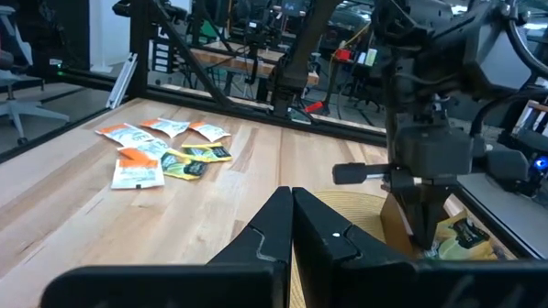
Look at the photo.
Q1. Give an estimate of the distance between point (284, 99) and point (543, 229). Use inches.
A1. 107.7in

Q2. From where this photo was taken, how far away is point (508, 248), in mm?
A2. 468mm

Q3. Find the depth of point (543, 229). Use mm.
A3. 2353mm

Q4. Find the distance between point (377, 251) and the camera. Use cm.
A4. 6.2cm

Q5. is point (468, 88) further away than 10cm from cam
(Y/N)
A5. Y

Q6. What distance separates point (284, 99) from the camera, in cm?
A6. 75.1cm

